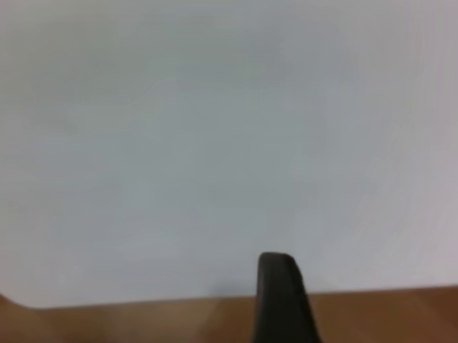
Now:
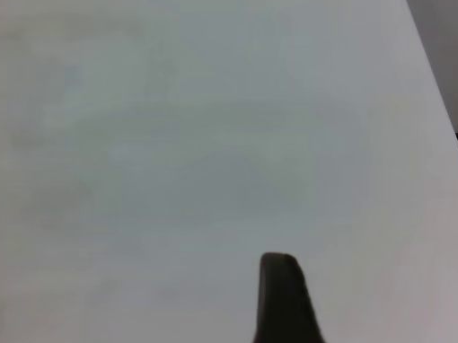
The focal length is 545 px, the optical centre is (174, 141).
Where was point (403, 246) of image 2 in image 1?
[426, 152]
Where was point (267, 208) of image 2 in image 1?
[285, 108]
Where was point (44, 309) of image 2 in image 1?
[49, 207]
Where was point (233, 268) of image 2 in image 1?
[245, 172]
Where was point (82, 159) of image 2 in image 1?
[84, 46]
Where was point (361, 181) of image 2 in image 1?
[390, 80]
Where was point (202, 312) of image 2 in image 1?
[211, 215]
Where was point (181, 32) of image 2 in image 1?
out of view
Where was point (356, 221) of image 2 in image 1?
[380, 124]
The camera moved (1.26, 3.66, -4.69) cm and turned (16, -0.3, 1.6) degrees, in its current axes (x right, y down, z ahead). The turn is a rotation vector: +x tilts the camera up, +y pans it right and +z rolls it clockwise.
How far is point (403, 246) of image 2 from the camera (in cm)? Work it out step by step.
In image 1: (426, 152)
Lens distortion: small
Corrected for the turn = (426, 152) rotated by (-16, 0.3, -1.6) degrees = (443, 302)
Disparity in y = 302 - 246 = 56 px
Pixels from centre = 302 - 141 = 161 px
Depth = (focal length × move down - pixels from centre × move ahead) / disparity = (545 × 3.66 - 161 × (-4.69)) / 56 = (1994.7 - (-755.09)) / 56 = 2749.79 / 56 = 49.1 cm
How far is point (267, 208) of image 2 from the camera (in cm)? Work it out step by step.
In image 1: (285, 108)
Lens distortion: small
Corrected for the turn = (285, 108) rotated by (-16, 0.3, -1.6) degrees = (292, 259)
Disparity in y = 259 - 208 = 51 px
Pixels from centre = 259 - 141 = 118 px
Depth = (focal length × move down - pixels from centre × move ahead) / disparity = (545 × 3.66 - 118 × (-4.69)) / 51 = (1994.7 - (-553.42)) / 51 = 2548.12 / 51 = 50.0 cm
